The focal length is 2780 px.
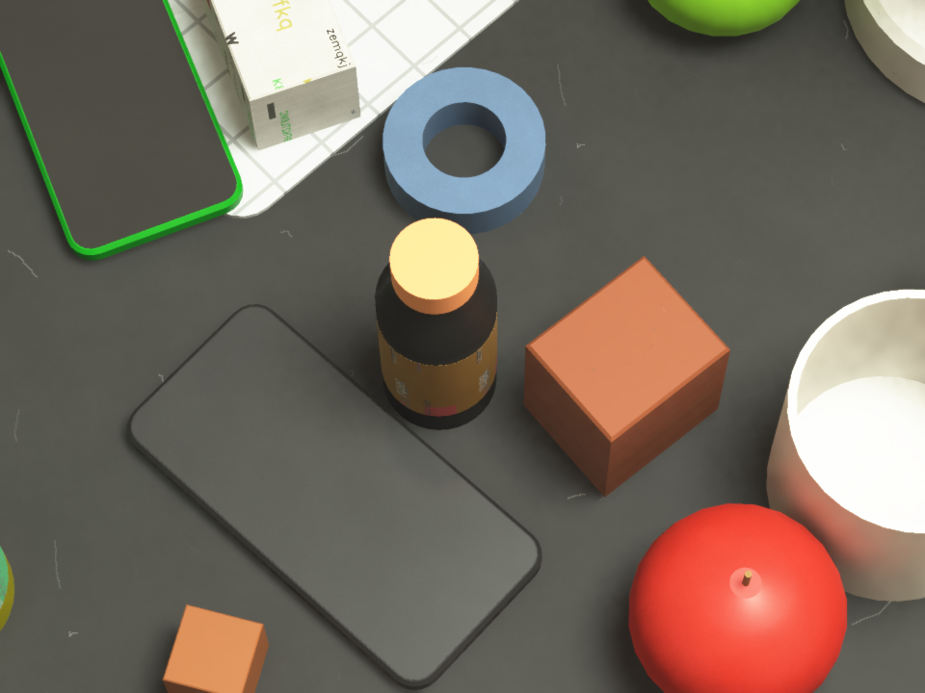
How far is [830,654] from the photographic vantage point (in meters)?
0.947

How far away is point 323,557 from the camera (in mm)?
1004

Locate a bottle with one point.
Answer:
(436, 326)

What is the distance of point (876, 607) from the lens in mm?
1003

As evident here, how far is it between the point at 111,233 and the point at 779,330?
0.255 m

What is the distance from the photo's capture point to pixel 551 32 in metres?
1.093

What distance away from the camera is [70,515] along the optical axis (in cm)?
102.0

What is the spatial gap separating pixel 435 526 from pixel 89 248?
0.562ft

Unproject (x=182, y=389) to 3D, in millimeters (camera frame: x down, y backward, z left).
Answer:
(16, -1029, 104)

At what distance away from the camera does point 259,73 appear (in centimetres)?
103.6

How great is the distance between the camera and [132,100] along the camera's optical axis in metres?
1.072

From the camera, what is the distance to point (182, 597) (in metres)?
1.008

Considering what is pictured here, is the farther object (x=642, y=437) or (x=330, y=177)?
(x=330, y=177)

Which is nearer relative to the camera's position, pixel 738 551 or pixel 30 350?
pixel 738 551

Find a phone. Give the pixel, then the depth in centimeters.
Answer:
(335, 496), 101.3 centimeters

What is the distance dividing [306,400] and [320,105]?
116 millimetres

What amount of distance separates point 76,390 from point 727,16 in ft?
0.928

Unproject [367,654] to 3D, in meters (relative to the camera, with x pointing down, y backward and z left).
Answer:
(0.110, -0.993, 0.034)
